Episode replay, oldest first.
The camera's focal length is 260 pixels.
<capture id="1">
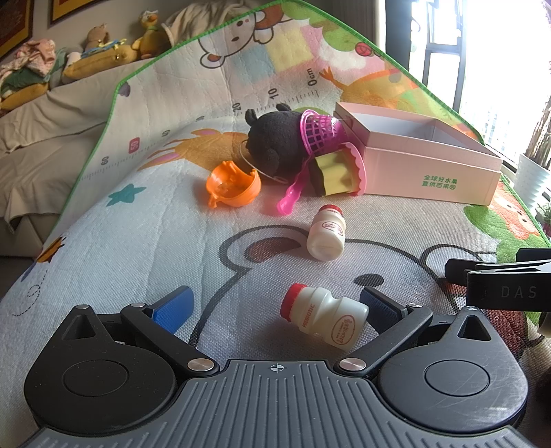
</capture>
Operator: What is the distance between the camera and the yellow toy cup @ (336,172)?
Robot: 228 mm.
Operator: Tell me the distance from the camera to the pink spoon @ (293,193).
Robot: 241 mm.
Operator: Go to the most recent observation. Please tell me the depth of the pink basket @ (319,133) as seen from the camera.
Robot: 268 mm.
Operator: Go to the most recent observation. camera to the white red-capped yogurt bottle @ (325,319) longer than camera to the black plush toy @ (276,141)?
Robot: No.
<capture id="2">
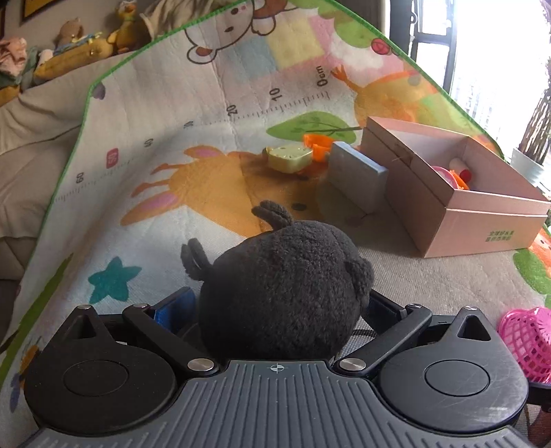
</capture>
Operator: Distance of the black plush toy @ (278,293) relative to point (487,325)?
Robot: 81 mm.
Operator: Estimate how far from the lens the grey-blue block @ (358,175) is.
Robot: 241 mm.
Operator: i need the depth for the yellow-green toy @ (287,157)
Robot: 280 mm.
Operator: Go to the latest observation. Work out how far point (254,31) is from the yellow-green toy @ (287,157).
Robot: 382 mm.
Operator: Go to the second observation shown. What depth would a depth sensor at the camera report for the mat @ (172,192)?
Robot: 241 mm.
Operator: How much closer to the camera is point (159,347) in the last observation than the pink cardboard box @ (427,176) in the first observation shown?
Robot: 175 mm.
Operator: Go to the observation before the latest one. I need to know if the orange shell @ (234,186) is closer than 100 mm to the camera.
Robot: No.
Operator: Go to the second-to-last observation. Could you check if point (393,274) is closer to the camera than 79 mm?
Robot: No.
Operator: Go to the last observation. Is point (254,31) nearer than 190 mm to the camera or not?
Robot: No.
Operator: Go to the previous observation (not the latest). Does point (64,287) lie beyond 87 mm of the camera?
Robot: Yes.
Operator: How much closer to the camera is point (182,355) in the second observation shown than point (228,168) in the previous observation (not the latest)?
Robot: 181 mm.
